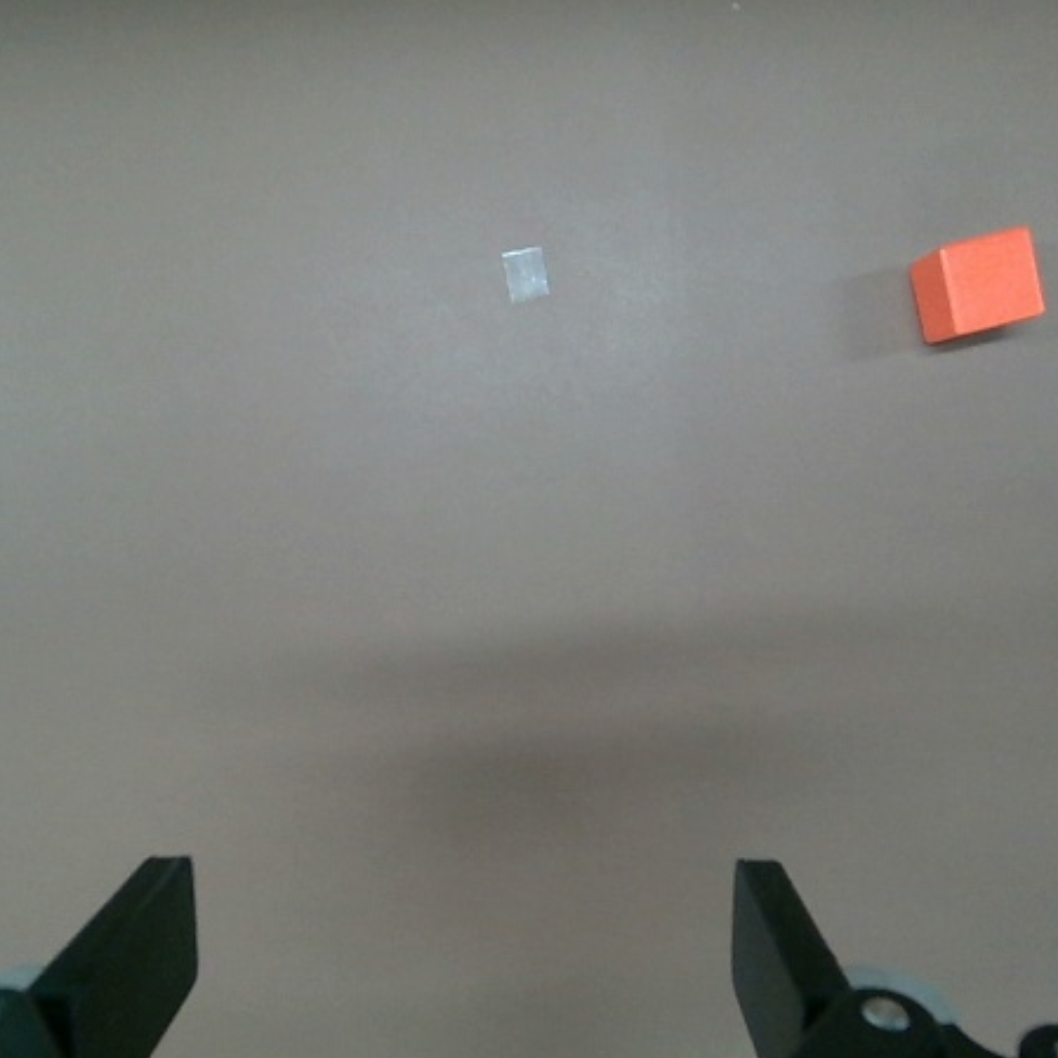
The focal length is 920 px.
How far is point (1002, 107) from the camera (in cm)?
53.0
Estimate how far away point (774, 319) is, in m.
0.55
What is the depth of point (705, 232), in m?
0.55
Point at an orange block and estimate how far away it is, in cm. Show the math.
Location: (976, 286)
Opposite edges: (967, 242), (988, 329)
Apparent size = sqrt((988 - 967)^2 + (329 - 242)^2) = 89 px
Physical size: about 4.9 cm
Distance = focal length * physical size / apparent size = 920 * 4.9 / 89 = 50.7 cm
